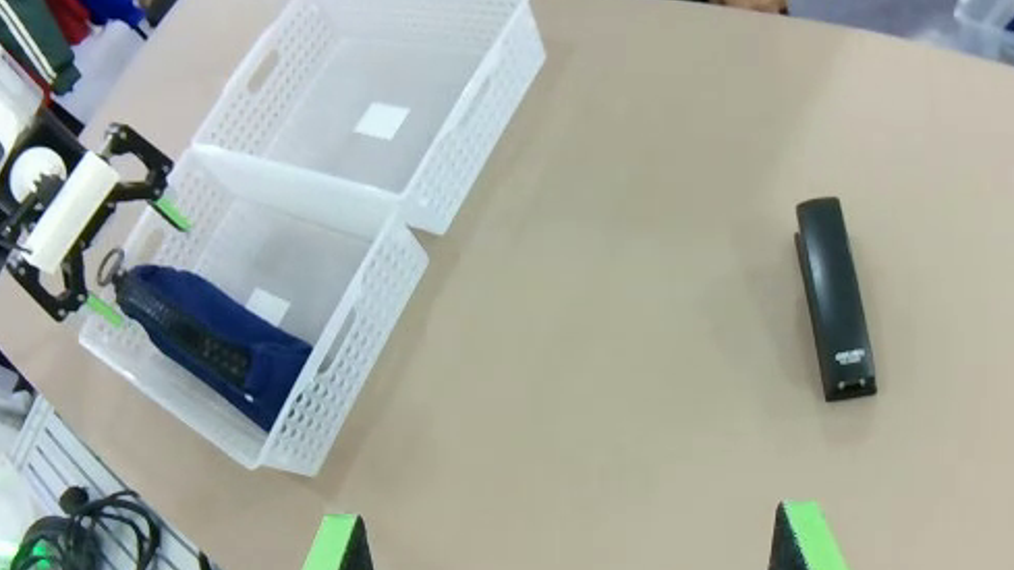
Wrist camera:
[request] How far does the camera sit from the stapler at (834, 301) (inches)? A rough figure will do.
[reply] ~17 inches
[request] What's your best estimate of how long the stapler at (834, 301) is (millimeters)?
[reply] ~119 millimeters
